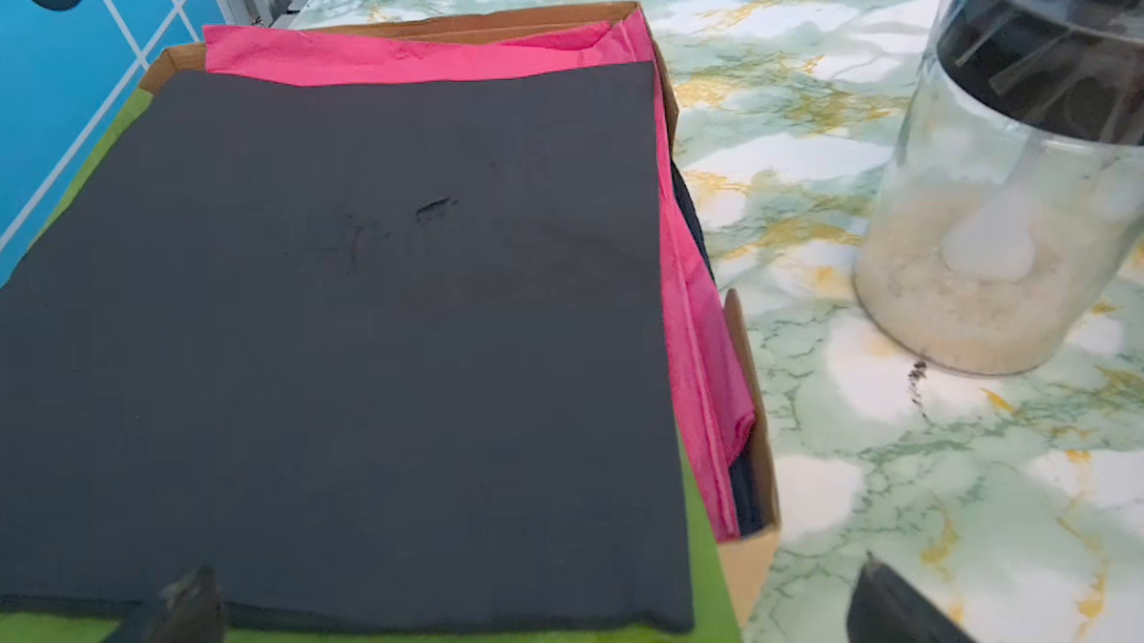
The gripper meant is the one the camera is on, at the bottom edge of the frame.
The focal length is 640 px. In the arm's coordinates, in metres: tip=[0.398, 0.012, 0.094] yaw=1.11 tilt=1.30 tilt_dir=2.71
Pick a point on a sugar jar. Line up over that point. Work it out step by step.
Sugar jar: pixel (1042, 173)
Where the gripper would land: (534, 642)
Offset right in the picture ~ 0.125 m
Offset up in the picture ~ 0.086 m
Picture right, in the arm's axes = (cos(yaw), sin(yaw)) = (cos(1.11), sin(1.11)) = (0.445, 0.896)
Picture up, in the arm's axes = (-sin(yaw), cos(yaw)) = (-0.896, 0.445)
Move = offset right * picture right + offset up * picture up = 0.125 * (0.445, 0.896) + 0.086 * (-0.896, 0.445) = (-0.021, 0.150) m
Target = tip + move = (0.398, 0.012) + (-0.021, 0.150) = (0.377, 0.162) m
Distance to move = sqrt((-0.021)**2 + 0.150**2) = 0.151 m
Lined up to begin with (within 0.02 m)? 0.151 >= 0.02, so no
